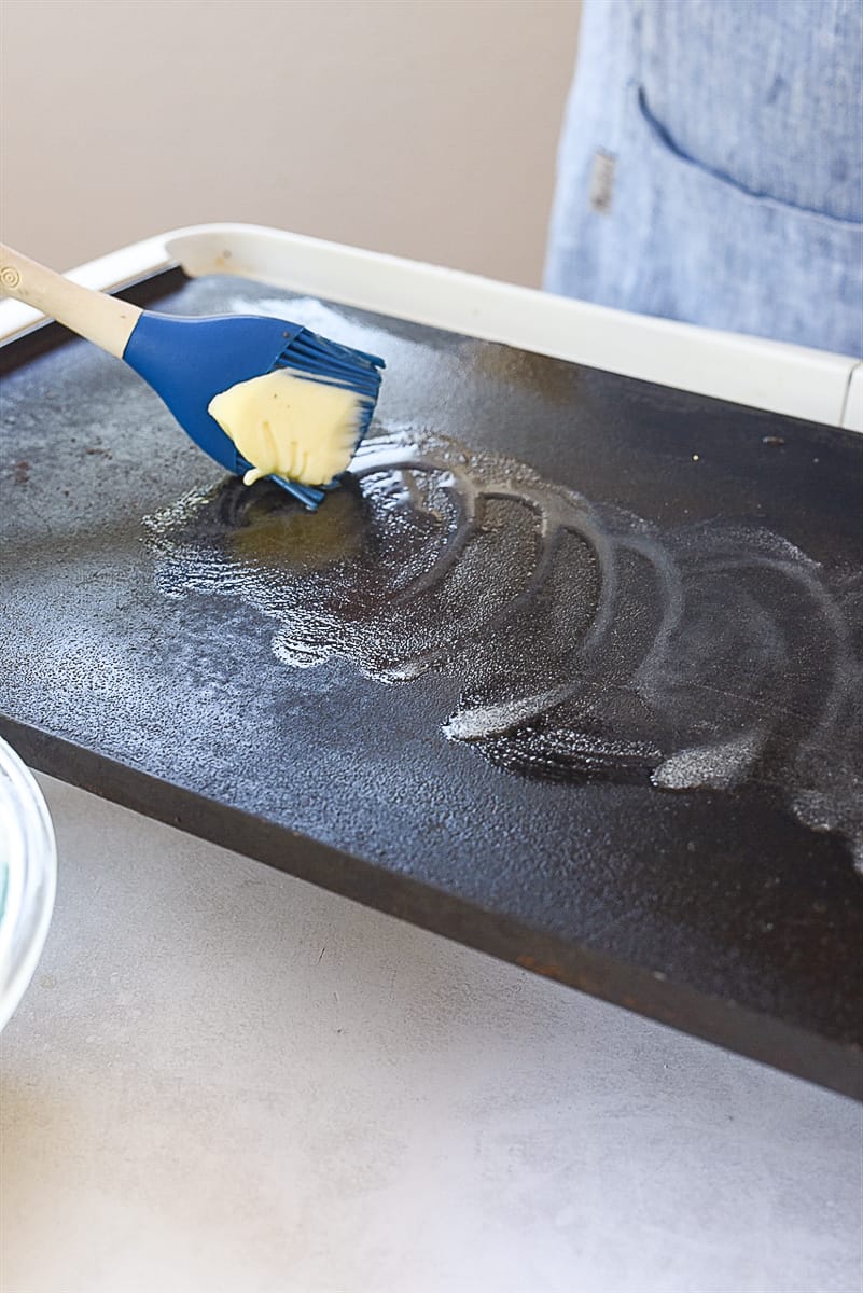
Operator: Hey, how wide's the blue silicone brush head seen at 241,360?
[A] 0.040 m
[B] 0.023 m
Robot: [A]
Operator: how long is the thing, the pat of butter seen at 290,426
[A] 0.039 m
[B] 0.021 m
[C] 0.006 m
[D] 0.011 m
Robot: [A]
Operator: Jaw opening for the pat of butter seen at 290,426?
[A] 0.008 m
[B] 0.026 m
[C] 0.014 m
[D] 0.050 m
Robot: [B]
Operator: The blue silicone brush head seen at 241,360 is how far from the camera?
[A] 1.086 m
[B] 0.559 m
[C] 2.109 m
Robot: [B]
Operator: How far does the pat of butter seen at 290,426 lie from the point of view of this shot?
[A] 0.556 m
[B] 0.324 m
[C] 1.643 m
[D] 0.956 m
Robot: [A]
